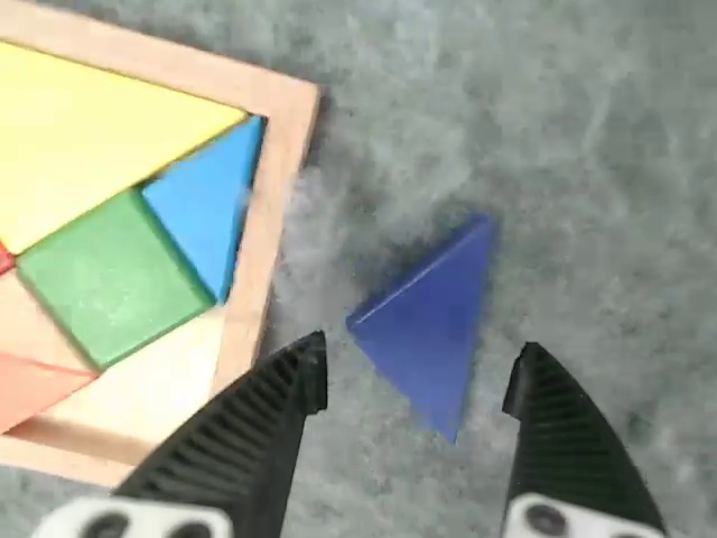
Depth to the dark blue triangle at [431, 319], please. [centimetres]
The depth is 13 centimetres.
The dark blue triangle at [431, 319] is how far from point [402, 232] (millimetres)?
That's roughly 24 millimetres.
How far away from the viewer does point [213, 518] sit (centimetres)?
Roughly 7 centimetres from the viewpoint.
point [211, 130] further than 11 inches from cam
No.
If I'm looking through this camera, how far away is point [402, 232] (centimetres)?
14 centimetres, roughly.
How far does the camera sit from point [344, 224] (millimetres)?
It's roughly 135 millimetres from the lens.
